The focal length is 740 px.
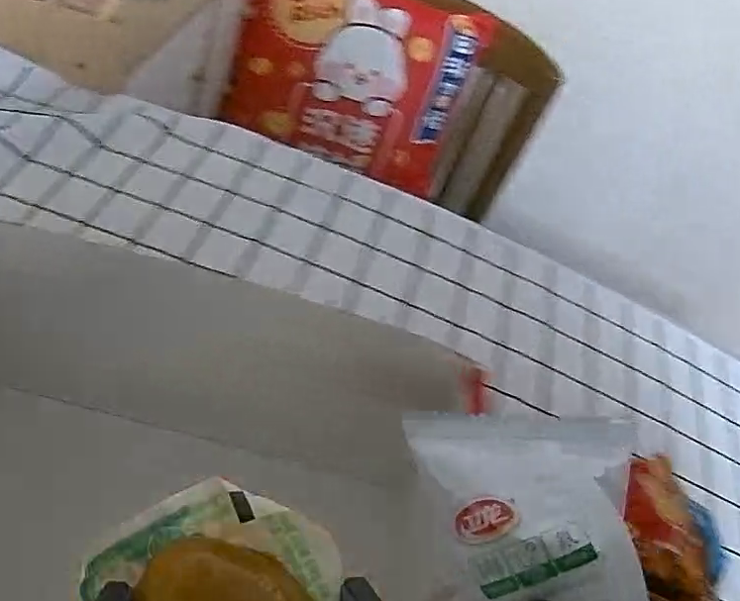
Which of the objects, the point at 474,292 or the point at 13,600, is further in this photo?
the point at 474,292

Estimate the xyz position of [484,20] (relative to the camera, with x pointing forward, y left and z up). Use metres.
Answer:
(1.060, -0.184, 0.425)

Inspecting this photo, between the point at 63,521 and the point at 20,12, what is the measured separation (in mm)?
471

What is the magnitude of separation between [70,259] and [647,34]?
1042 mm

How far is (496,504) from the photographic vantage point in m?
0.182

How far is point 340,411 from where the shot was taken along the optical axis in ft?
1.200

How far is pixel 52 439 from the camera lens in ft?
1.136

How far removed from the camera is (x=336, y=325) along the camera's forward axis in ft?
1.104

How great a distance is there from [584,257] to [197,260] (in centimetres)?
99.4

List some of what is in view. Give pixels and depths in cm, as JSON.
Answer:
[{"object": "grey cardboard box", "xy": [146, 354], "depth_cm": 34.8}]

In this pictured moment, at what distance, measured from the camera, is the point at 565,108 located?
1175mm

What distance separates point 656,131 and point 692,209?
0.165 metres

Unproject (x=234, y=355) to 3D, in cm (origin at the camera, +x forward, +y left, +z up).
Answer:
(34.8, 6.4, -2.6)

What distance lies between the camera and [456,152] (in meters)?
1.185

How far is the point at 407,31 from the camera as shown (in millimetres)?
1016

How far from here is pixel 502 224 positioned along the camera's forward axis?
1.323 meters

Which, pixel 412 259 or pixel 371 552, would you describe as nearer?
pixel 371 552

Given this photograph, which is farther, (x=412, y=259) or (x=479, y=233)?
(x=479, y=233)
